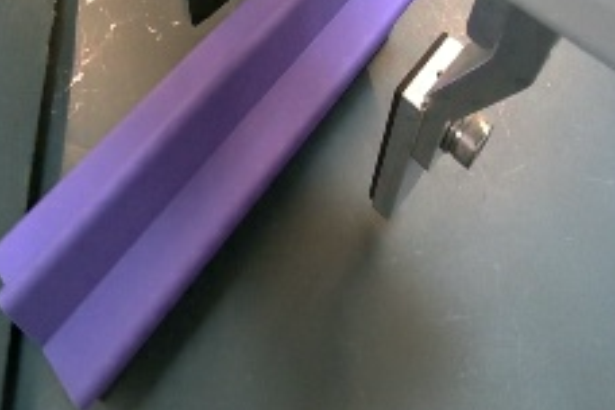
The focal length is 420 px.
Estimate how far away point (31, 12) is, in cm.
16.3
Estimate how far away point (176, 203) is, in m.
0.119
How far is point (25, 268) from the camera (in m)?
0.098
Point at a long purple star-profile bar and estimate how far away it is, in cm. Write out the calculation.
Location: (93, 271)
Opposite edges: (157, 89), (260, 192)
Size in the image = sqrt((260 - 157)^2 + (192 - 89)^2) = 146 px
Physical size: about 4.1 cm
Depth = focal length * physical size / size in the image = 420 * 4.1 / 146 = 11.8 cm
